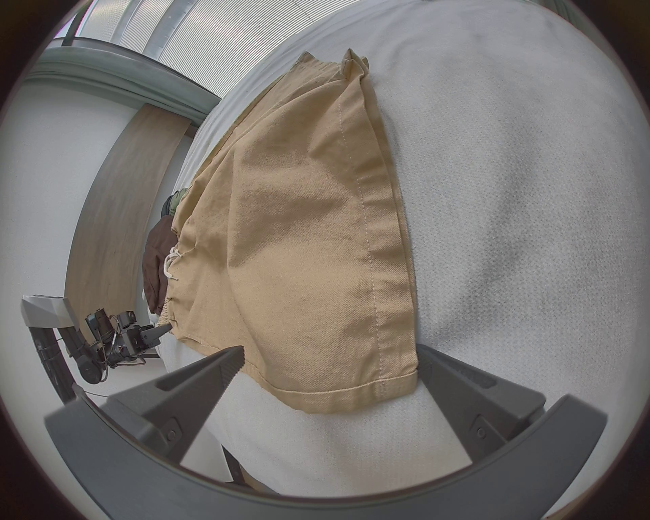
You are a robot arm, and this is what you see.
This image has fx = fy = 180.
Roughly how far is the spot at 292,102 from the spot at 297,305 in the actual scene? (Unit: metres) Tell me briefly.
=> Measured point to point, the spot at 292,102 and the spot at 297,305 are 0.152 metres apart.
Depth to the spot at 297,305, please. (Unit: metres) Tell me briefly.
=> The camera is separated from the spot at 297,305 by 0.092 metres.
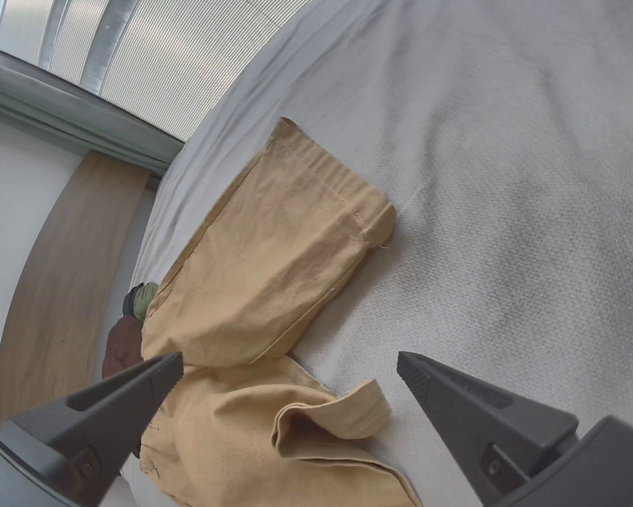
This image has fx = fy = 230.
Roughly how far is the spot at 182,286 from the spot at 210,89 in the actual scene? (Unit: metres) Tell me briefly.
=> Measured point to point, the spot at 182,286 and the spot at 210,89 are 1.058 metres apart.
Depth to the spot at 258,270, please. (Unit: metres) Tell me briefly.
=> The camera is separated from the spot at 258,270 by 0.211 metres.
